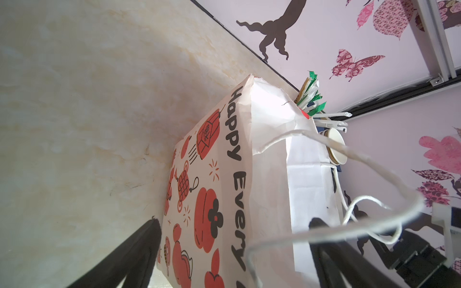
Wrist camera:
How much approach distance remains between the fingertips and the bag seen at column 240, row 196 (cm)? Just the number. 2.9
